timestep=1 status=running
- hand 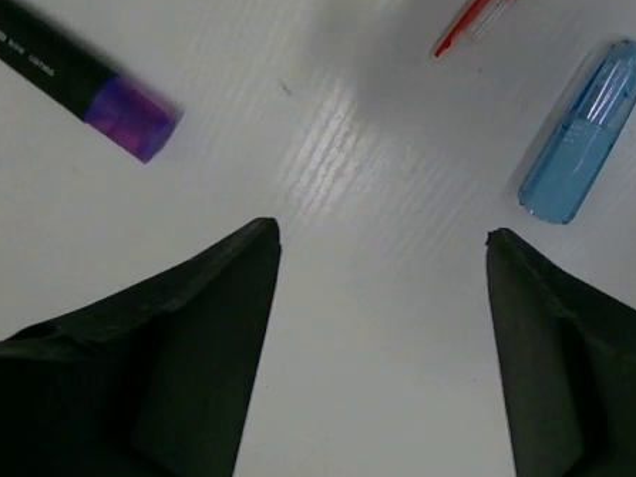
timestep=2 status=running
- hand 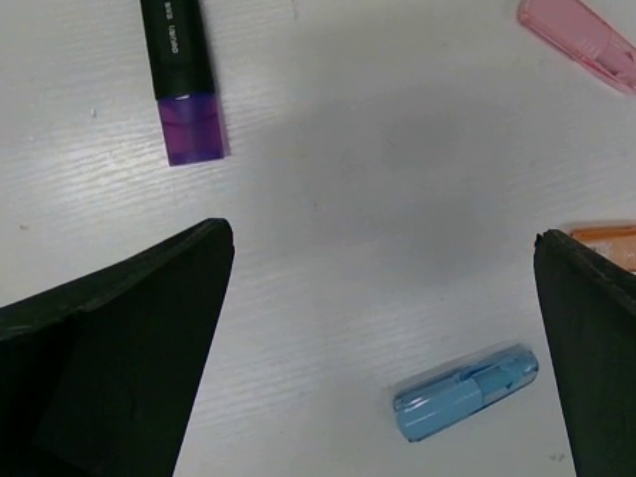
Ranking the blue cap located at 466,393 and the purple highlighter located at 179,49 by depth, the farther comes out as the blue cap.
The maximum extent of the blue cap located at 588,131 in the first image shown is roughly eight centimetres.
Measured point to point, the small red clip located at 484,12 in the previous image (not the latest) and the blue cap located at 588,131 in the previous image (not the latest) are seven centimetres apart.
